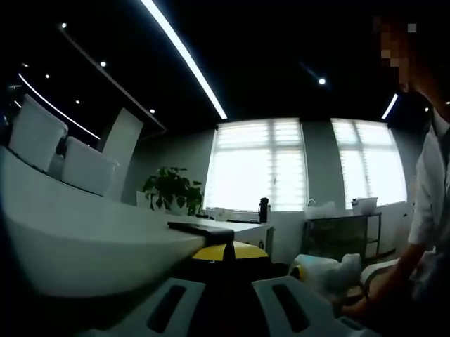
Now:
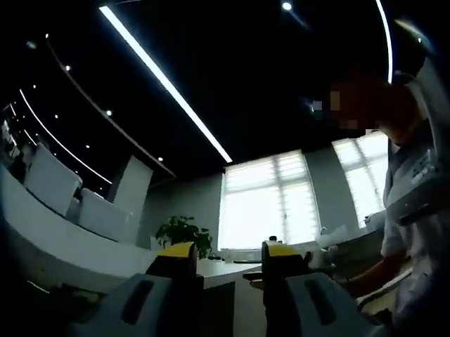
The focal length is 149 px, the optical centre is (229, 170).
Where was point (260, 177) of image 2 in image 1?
[253, 138]
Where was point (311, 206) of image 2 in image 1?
[301, 176]
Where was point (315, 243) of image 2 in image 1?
[302, 214]
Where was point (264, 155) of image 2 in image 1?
[260, 117]
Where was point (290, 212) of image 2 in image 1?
[279, 177]
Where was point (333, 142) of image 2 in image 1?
[332, 119]
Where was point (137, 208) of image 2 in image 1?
[124, 162]
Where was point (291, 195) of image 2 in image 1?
[283, 161]
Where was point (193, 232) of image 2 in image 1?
[184, 185]
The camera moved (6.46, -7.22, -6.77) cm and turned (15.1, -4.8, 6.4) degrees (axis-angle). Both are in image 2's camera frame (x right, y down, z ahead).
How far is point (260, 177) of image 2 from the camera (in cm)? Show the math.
In image 1: (253, 138)
Lens distortion: small
Without the rotation = (253, 138) rotated by (-15.1, 4.8, -6.4) degrees = (264, 174)
Shift in x = 264 - 260 = 4 px, too small to triangulate
Estimated depth ~ 282.7 cm
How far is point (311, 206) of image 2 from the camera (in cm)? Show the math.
In image 1: (301, 176)
Lens distortion: too large to triangulate
Estimated depth ~ 209.4 cm
